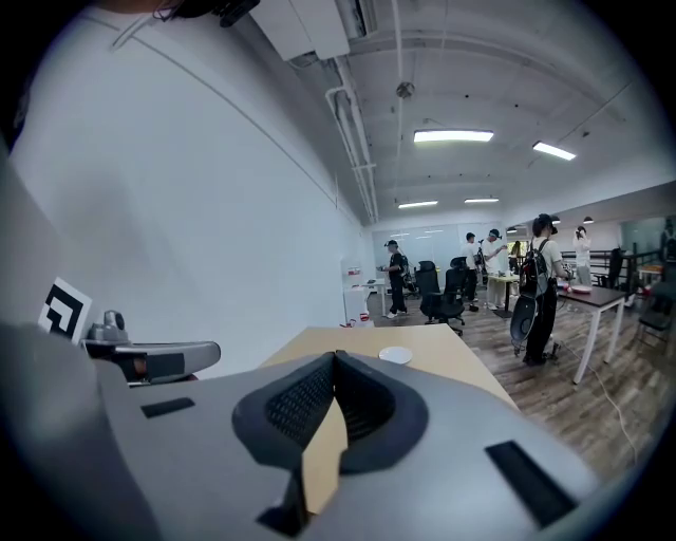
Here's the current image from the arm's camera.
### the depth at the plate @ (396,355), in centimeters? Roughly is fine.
66

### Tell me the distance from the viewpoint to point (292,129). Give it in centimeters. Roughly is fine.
111

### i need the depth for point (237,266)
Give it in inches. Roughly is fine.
25

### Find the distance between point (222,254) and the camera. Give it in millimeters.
566

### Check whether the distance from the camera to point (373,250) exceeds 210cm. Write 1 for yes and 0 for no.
1

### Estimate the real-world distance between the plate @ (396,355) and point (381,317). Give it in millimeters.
2622

